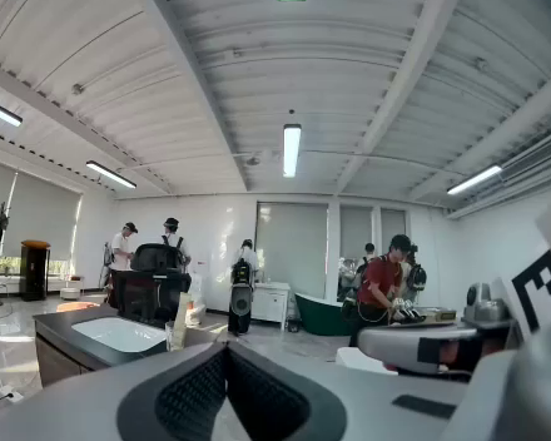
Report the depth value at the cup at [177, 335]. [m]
0.532 meters.

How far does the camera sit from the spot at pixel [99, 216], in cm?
346.3 centimeters.

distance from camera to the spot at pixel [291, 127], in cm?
201.2 centimeters.

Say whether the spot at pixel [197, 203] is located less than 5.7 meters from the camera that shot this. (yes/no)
Yes.

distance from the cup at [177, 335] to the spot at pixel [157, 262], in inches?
23.3 inches.

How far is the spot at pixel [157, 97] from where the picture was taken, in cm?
172.4 centimeters.

